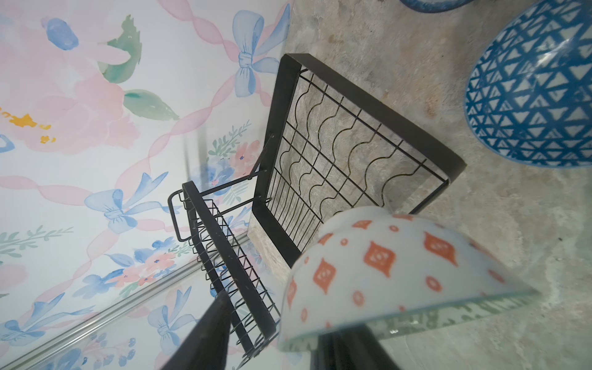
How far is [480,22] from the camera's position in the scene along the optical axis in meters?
0.205

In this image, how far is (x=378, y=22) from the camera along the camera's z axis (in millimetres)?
272

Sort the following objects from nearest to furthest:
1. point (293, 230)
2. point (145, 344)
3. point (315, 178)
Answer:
1. point (315, 178)
2. point (293, 230)
3. point (145, 344)

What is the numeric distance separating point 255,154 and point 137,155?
0.943 ft

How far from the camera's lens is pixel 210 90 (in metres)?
0.398

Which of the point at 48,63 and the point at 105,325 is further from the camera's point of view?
the point at 105,325

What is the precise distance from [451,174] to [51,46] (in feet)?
1.542

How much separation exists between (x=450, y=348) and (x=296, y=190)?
371 mm

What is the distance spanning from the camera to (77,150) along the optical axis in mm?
334

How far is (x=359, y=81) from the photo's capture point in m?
0.316

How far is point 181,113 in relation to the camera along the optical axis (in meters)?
0.396

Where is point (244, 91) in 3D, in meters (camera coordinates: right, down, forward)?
(-0.077, -0.189, 0.443)

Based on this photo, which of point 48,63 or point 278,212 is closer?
point 48,63

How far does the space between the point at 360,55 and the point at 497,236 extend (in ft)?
0.919

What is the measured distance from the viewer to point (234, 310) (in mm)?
78

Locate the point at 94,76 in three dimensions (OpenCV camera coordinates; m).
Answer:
(-0.257, -0.143, 0.287)

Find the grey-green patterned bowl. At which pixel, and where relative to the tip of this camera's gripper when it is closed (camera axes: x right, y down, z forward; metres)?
[384, 262], offset (0.038, -0.025, -0.021)

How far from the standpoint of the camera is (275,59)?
1.431 ft
